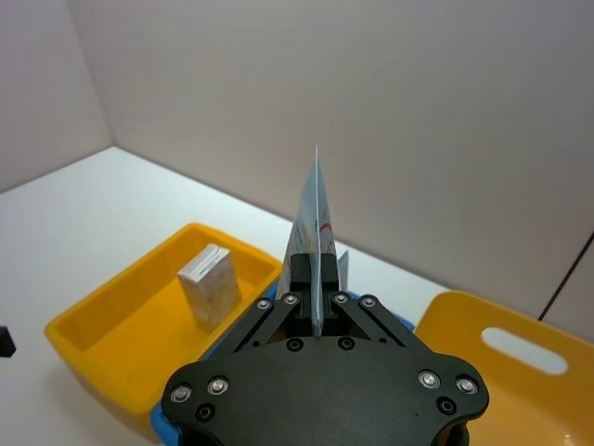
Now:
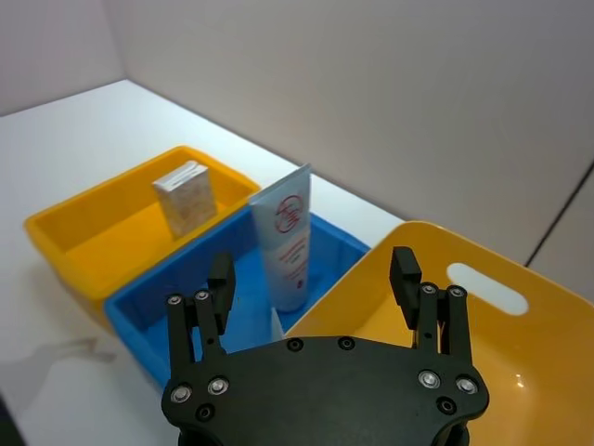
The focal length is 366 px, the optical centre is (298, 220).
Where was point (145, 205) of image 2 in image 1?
[161, 287]
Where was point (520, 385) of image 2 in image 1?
[567, 442]
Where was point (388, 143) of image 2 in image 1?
[399, 207]
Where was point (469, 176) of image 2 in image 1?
[483, 235]
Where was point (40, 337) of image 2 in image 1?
out of view
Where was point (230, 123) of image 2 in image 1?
[231, 188]
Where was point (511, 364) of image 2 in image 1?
[558, 423]
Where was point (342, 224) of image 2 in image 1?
[361, 285]
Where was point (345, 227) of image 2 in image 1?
[364, 288]
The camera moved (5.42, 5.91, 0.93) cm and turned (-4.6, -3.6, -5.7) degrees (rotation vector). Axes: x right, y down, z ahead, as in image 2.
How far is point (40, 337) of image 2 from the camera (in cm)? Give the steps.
Same point in image 1: out of view, so can't triangulate
Depth by eye ≈ 40.6 cm
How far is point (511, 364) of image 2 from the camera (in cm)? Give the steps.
Same point in image 1: (558, 423)
Lens distortion: small
Corrected for the turn = (558, 423) rotated by (4.6, 3.6, 5.7) degrees = (561, 420)
Shift in y = 420 − 364 = 56 px
Pixels from centre = 420 − 220 = 200 px
Depth = (focal length × move down − pixels from centre × move ahead) / shift = (366 × 5.91 − 200 × 0.93) / 56 = (2163.06 − 186) / 56 = 1977.06 / 56 = 35.3 cm
